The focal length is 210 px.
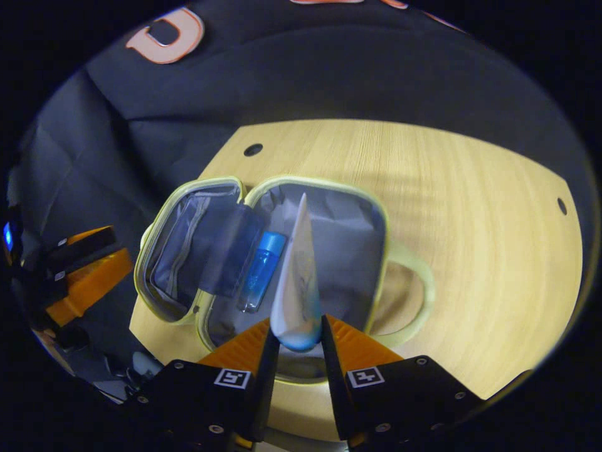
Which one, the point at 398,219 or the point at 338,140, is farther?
the point at 338,140

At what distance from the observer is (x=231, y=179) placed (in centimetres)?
37.1

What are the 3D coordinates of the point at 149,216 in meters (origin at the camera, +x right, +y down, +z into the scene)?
(-0.630, -0.052, 0.666)

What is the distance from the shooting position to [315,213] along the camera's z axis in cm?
34.0

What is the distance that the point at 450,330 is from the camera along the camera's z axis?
0.628 ft

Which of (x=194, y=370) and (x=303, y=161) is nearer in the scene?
(x=194, y=370)

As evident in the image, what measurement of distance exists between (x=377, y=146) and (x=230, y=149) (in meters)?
0.42

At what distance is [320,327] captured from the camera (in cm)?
12.7

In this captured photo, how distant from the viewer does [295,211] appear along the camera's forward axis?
0.36 m

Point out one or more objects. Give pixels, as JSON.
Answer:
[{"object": "tube", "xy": [297, 276]}]

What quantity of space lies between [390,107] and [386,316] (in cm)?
47.0

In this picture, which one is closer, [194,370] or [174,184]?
[194,370]

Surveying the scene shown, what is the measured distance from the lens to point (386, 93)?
304 mm

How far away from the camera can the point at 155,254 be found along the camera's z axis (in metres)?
0.35

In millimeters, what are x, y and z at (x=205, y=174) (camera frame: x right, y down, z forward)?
(-283, -175, 534)

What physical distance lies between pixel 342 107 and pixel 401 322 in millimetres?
505

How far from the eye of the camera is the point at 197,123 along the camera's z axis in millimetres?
445

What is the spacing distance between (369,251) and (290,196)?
171mm
